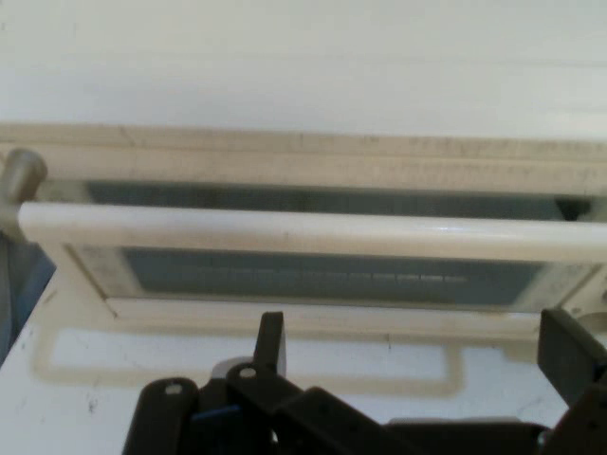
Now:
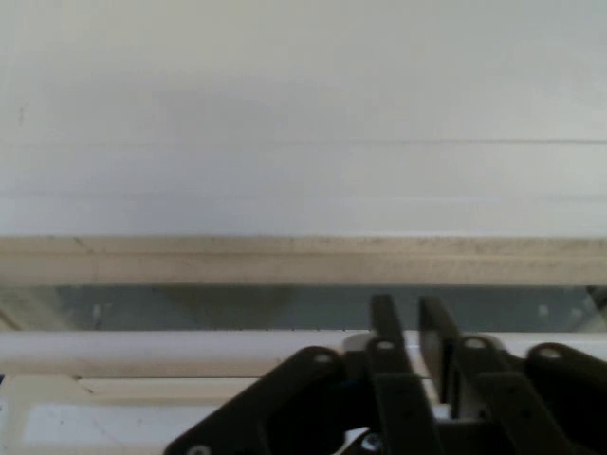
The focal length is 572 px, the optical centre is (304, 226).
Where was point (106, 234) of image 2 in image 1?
[145, 126]
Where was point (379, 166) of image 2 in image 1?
[379, 82]
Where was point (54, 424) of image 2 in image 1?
[80, 347]
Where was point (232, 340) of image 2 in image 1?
[249, 214]
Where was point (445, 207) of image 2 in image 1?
[434, 114]
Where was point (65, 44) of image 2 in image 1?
out of view
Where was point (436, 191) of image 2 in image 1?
[428, 101]
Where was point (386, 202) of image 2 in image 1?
[384, 109]
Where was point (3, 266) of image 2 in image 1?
[55, 158]
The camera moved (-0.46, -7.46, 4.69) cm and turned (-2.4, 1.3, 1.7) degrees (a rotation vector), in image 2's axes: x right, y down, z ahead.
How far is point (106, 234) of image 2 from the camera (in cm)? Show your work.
In image 1: (145, 126)
Lens distortion: small
Corrected for the turn = (145, 126) rotated by (2.4, -1.3, -1.7) degrees = (126, 105)
Parallax in y = 105 − 234 = -129 px
Pixels from centre = 105 − 226 = -121 px
Depth = (focal length × move down − pixels from centre × move ahead) ÷ parallax = (572 × (-7.46) − (-121) × 4.69) ÷ (-129) = (-4267.12 − (-567.49)) ÷ (-129) = -3699.63 ÷ (-129) = 28.7 cm
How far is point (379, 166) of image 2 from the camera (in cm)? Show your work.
In image 1: (379, 82)
Lens distortion: small
Corrected for the turn = (379, 82) rotated by (2.4, -1.3, -1.7) degrees = (362, 55)
Parallax in y = 55 − 166 = -111 px
Pixels from centre = 55 − 226 = -171 px
Depth = (focal length × move down − pixels from centre × move ahead) ÷ parallax = (572 × (-7.46) − (-171) × 4.69) ÷ (-111) = (-4267.12 − (-801.99)) ÷ (-111) = -3465.13 ÷ (-111) = 31.2 cm
